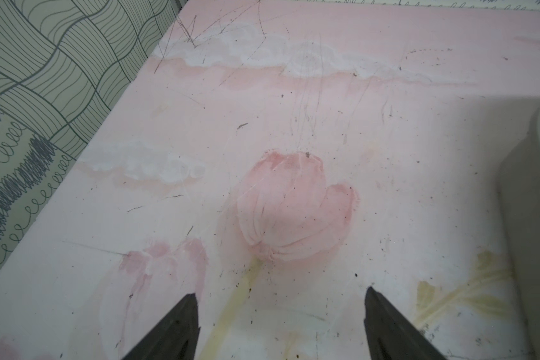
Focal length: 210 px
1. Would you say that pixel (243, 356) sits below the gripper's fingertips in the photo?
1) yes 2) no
1)
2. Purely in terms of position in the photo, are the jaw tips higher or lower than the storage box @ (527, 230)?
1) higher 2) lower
2)
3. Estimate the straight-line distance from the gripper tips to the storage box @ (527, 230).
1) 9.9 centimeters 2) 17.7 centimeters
2)
